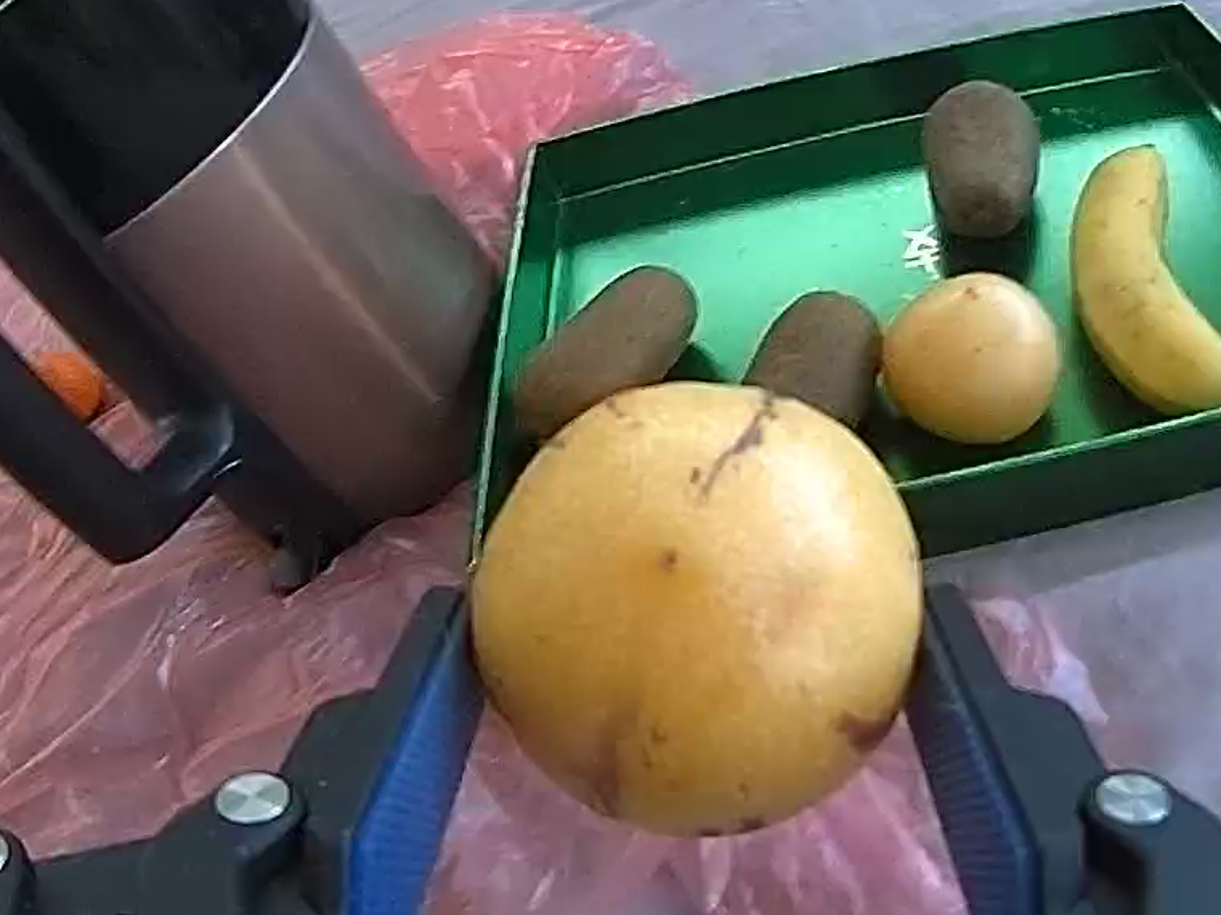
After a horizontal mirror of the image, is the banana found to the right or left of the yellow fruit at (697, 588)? left
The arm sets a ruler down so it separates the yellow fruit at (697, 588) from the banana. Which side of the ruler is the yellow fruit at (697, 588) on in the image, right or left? left
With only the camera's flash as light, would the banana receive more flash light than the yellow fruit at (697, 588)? no
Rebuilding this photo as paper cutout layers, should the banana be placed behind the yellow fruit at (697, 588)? yes
